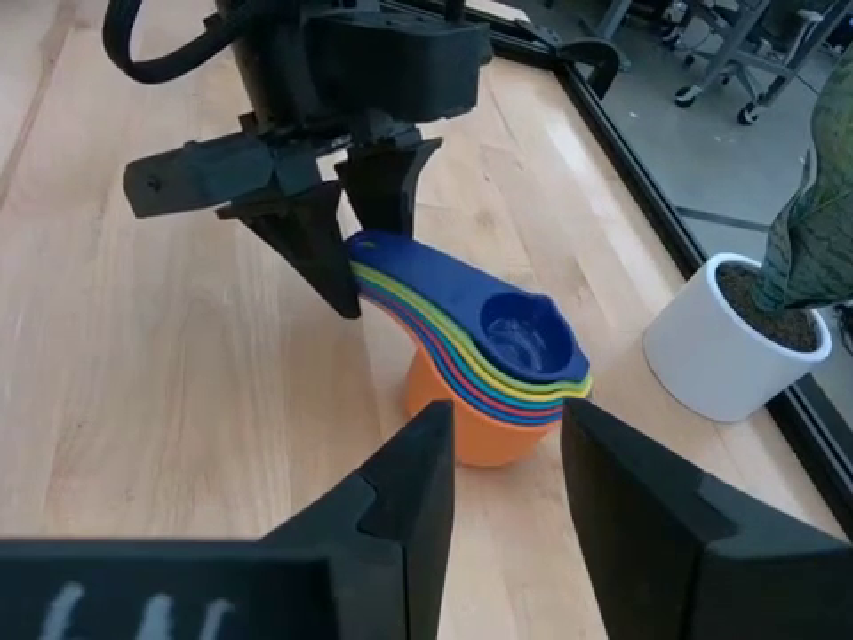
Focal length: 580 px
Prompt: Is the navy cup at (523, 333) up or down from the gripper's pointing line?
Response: down

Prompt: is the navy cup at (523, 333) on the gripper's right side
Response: yes

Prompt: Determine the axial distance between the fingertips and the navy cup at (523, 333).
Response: 14.2 cm

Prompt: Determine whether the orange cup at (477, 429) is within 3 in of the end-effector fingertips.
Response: no

